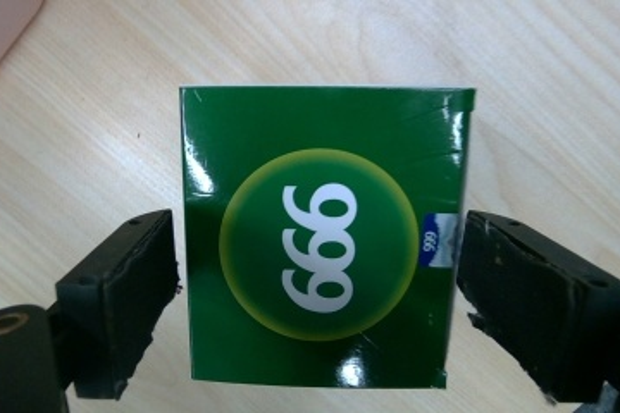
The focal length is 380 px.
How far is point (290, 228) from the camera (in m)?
0.098
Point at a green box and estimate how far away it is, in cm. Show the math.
Location: (322, 167)
Opposite edges: (186, 234), (453, 238)
Span in the image = sqrt((453 - 186)^2 + (238 - 234)^2) = 267 px
Actual span ≈ 6.3 cm
Depth = focal length * actual span / span in the image = 380 * 6.3 / 267 = 9.0 cm
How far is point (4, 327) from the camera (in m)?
0.061
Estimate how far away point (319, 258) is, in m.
0.102
